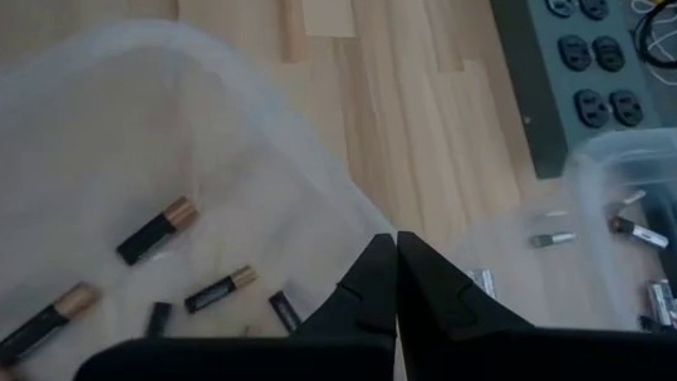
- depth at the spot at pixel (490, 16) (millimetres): 371
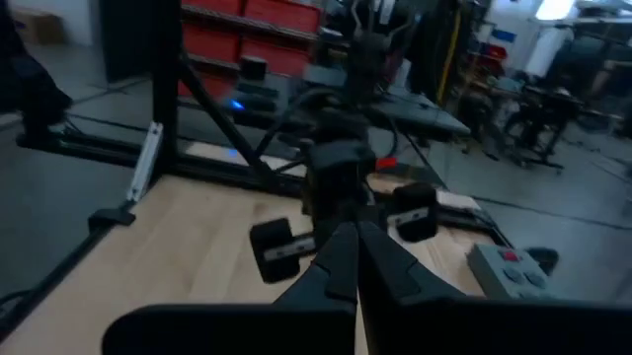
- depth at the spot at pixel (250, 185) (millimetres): 658
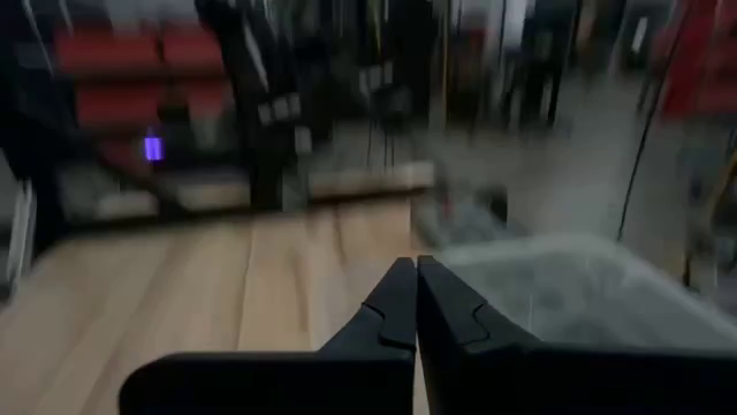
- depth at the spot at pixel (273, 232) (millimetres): 678
